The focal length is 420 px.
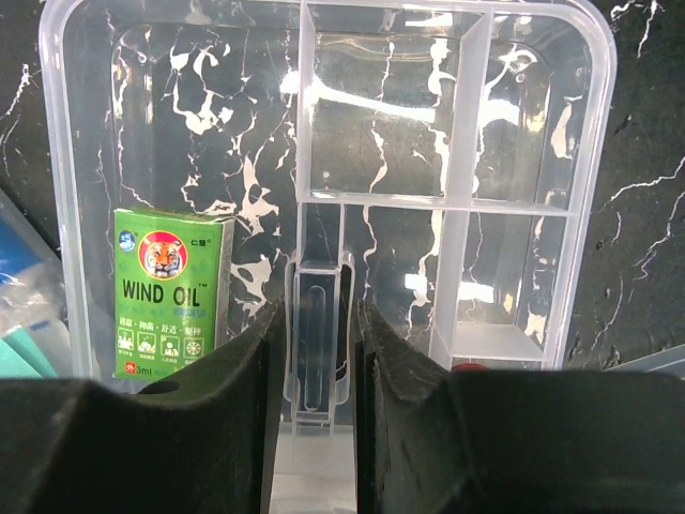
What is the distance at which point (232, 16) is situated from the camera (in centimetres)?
20.2

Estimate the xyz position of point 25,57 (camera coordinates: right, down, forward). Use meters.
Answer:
(-0.158, -0.101, 0.208)

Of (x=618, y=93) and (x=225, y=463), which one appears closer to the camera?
(x=225, y=463)

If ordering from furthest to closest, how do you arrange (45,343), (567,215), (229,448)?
(45,343) > (567,215) > (229,448)

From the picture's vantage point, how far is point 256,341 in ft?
0.33

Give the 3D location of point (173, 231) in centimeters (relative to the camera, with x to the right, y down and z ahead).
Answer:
(-5.1, -0.9, 12.6)

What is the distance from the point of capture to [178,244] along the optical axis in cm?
12.7

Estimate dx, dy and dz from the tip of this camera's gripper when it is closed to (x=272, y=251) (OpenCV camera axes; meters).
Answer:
(-0.029, -0.022, 0.072)

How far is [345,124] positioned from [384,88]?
0.085 feet

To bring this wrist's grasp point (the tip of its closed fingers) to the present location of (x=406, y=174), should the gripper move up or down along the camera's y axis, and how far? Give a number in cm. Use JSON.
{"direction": "up", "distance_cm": 6.1}

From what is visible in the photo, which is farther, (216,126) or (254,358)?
(216,126)

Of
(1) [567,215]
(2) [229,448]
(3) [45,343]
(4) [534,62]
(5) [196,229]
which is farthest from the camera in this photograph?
(3) [45,343]

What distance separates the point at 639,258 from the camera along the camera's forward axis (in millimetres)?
217

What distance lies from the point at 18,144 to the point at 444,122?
0.716 feet

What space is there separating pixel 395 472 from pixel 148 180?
20.1 centimetres

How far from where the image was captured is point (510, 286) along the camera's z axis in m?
0.22

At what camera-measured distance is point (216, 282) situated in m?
0.13

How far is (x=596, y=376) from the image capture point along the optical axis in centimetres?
3.5

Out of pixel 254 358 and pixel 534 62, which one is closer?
pixel 254 358

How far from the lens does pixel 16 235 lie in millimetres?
208

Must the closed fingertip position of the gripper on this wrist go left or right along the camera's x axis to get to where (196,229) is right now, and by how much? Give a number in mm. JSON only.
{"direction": "left", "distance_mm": 36}

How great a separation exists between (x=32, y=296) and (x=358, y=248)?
0.17 m

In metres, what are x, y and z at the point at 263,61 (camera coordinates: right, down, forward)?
(-0.039, -0.098, 0.205)

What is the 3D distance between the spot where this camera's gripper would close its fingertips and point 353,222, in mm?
79

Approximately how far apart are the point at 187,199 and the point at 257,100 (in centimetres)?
6.2

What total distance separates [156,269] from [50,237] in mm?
139

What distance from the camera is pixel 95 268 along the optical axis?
5.96 inches
